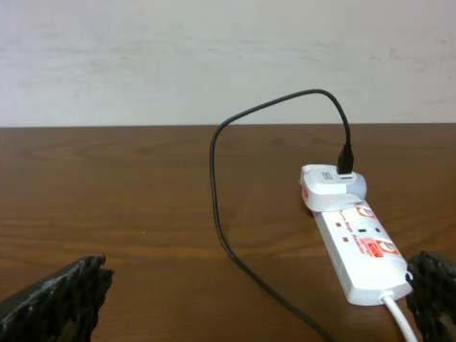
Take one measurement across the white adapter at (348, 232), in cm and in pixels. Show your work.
True span: about 6.3 cm
Opposite edges: (326, 243), (378, 220)
Span in pixels = sqrt((378 - 326)^2 + (243 - 220)^2) = 57 px
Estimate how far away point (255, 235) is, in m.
0.347
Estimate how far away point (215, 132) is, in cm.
58.1
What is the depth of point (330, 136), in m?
0.568
